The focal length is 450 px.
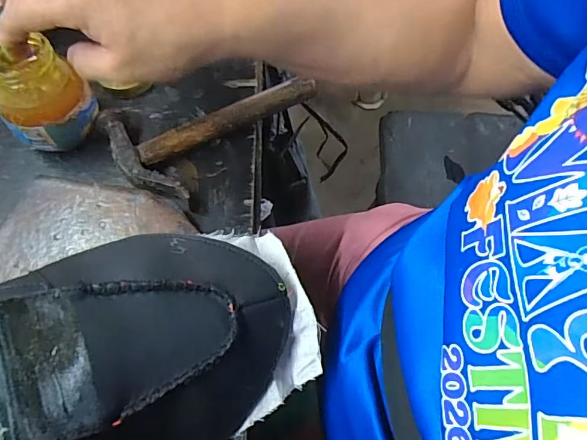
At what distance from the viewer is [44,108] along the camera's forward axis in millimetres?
345

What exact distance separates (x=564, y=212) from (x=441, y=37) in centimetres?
17.7

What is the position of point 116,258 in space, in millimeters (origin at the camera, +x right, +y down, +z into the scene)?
(-124, 27, 313)

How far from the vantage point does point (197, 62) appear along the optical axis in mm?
280

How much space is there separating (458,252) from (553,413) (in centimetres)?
8.4

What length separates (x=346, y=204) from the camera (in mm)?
1205

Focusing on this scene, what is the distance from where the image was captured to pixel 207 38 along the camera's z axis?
0.270 metres

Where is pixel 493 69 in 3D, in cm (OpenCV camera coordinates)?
(13.9, -10.5, 31.7)

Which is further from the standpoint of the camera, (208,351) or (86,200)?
(86,200)

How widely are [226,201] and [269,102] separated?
0.097m

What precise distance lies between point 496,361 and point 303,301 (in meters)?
0.159

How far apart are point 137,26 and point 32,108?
141 mm

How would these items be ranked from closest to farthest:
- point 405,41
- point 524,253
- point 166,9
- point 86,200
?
point 524,253
point 166,9
point 405,41
point 86,200

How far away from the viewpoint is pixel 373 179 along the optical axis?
120.8 cm

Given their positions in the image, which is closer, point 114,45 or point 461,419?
point 461,419

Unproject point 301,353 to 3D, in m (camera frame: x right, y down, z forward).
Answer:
(0.006, 0.099, 0.332)

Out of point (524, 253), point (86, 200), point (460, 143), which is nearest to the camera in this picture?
point (524, 253)

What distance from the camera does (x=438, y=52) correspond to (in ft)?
1.043

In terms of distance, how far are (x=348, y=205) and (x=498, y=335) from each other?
1.007m

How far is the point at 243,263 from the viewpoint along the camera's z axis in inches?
13.01

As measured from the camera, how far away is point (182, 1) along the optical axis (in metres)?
0.265

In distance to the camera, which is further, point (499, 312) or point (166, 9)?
point (166, 9)

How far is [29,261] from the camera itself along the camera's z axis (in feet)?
1.085
